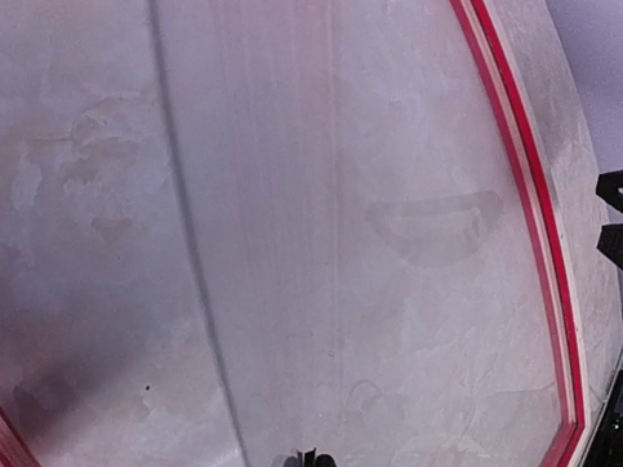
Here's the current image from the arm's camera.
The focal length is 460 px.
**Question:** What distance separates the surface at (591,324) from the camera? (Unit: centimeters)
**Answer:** around 38.9 centimeters

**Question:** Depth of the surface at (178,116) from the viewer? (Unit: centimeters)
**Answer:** around 13.5 centimeters

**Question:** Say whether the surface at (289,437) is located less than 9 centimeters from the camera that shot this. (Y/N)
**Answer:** N

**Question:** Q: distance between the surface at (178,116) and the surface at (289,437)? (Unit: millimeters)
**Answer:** around 115 millimeters

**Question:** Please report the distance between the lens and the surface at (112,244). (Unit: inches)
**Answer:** around 4.7 inches

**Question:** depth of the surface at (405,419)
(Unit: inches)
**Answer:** around 7.6 inches

